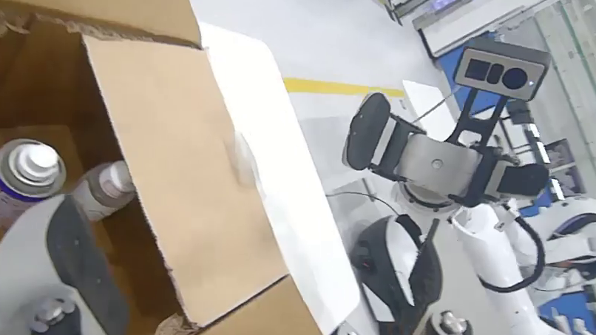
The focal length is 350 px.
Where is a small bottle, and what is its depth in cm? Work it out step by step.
Location: (106, 188)
Edge pixels: (92, 169), (118, 208)
Size in pixels = sqrt((118 - 92)^2 + (208 - 169)^2) = 47 px
Physical size: about 3.8 cm
Distance from the camera = focal length * physical size / size in pixels = 350 * 3.8 / 47 = 28.3 cm
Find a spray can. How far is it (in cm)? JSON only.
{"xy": [28, 171], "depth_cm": 23.4}
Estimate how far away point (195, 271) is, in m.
0.251
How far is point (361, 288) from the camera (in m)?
1.984
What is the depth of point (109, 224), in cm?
36.8
